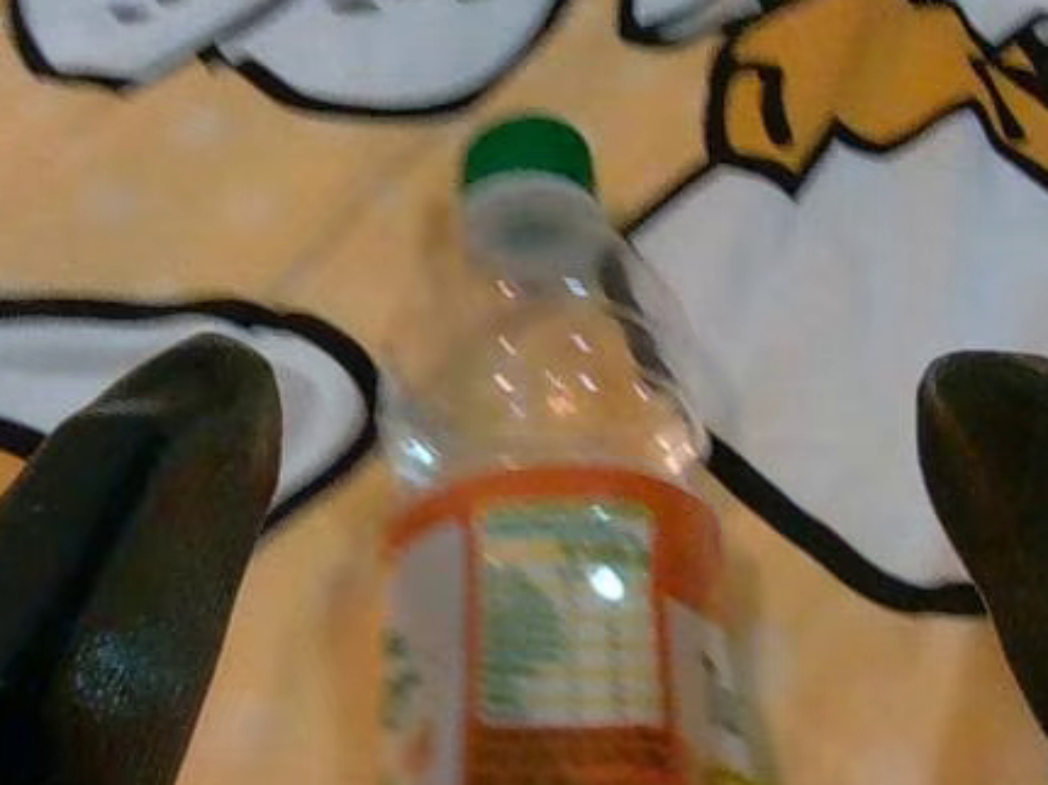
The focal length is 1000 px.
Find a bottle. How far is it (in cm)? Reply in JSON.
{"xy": [561, 732], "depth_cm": 11.5}
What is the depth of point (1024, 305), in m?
0.19
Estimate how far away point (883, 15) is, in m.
0.25
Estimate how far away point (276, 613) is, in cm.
16.0
